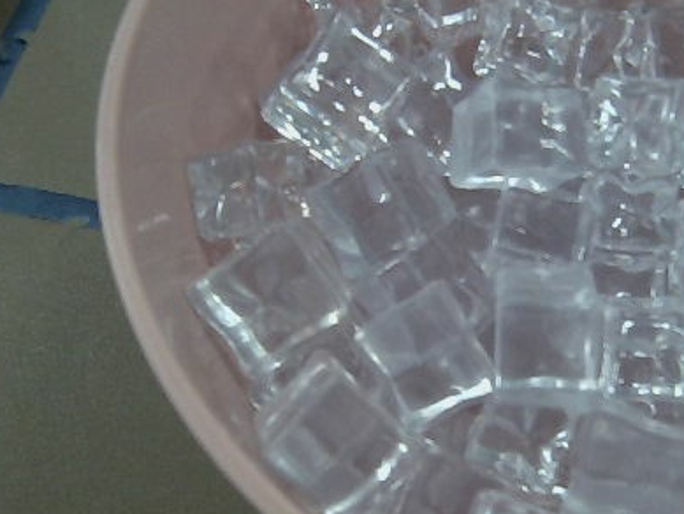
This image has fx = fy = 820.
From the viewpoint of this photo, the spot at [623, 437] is 5.8 inches away.
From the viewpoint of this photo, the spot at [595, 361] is 6.1 inches away.
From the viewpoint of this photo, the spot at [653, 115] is 7.4 inches away.
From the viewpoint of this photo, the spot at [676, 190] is 7.2 inches away.
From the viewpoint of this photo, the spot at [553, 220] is 7.0 inches away.
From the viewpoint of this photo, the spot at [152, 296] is 5.5 inches away.
